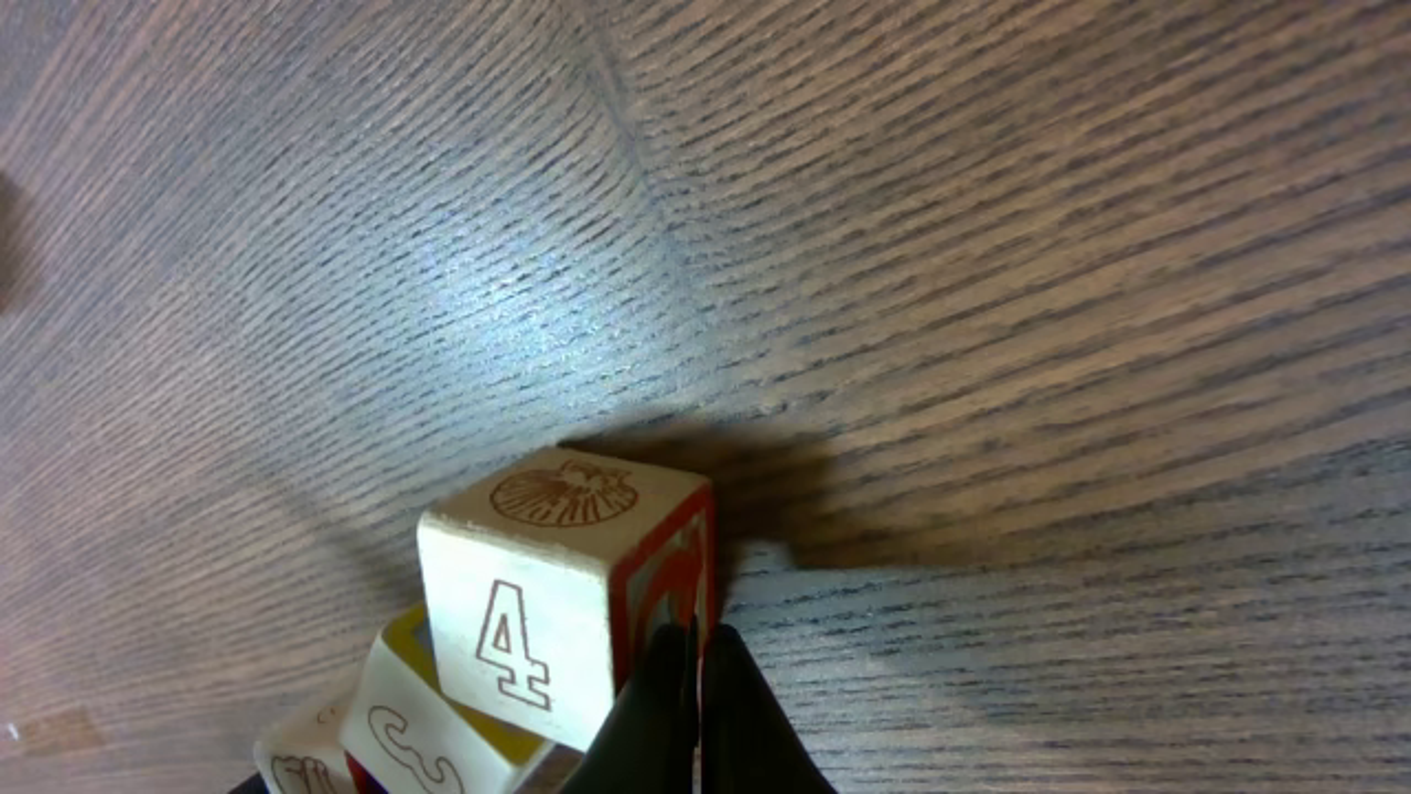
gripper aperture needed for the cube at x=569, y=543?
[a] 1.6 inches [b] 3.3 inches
[a]
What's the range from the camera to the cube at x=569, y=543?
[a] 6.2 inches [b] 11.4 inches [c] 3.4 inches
[c]
